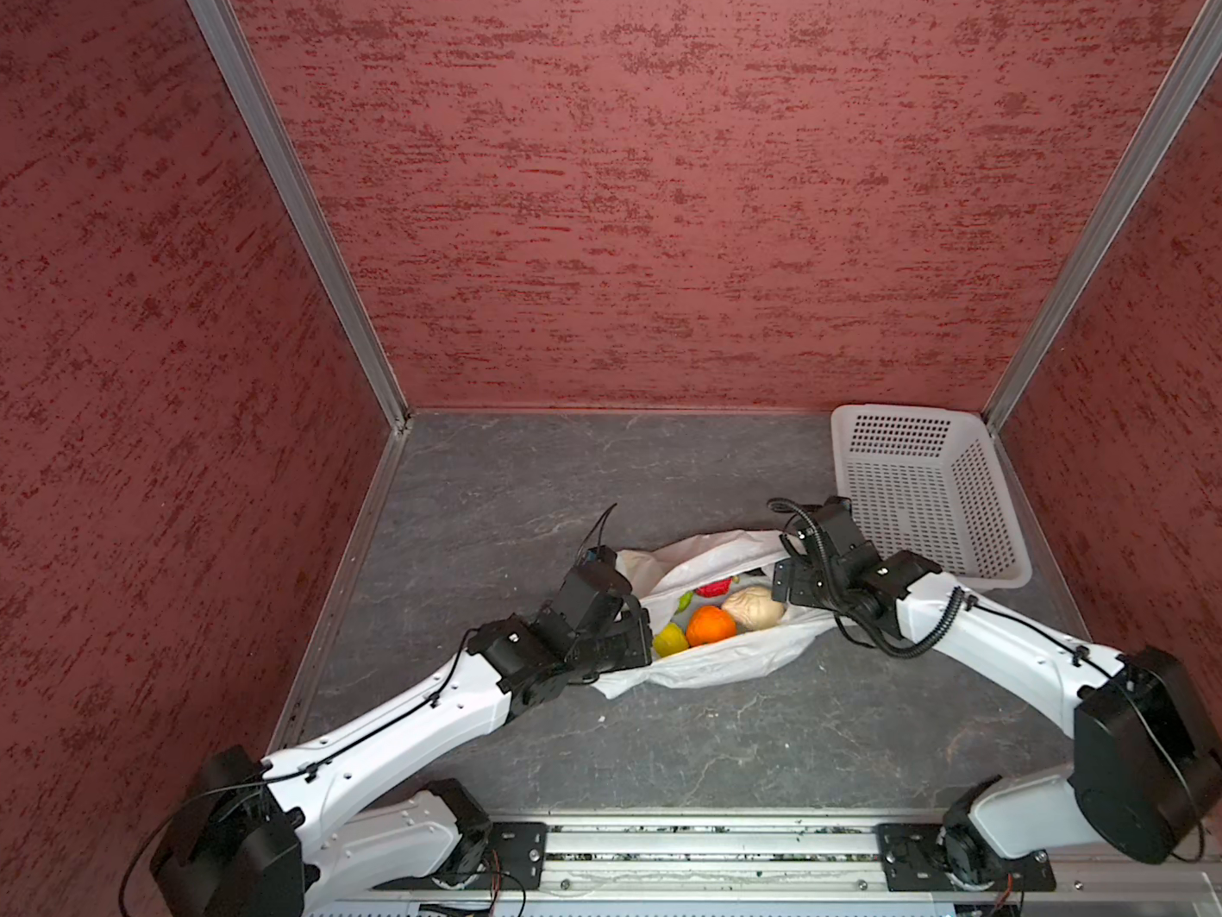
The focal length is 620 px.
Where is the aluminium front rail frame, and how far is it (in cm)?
(808, 885), 74.6 cm
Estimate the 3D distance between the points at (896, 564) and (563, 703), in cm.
50.6
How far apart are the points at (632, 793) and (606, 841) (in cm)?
6.1
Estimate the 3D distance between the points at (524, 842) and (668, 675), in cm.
26.2
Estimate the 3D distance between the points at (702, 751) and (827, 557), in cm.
34.7
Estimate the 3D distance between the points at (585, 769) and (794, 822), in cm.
27.5
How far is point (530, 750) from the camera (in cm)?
83.4
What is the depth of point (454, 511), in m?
1.087
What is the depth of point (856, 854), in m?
0.768
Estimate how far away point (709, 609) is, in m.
0.904
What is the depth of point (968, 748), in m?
0.847
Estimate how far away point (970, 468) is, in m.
1.086
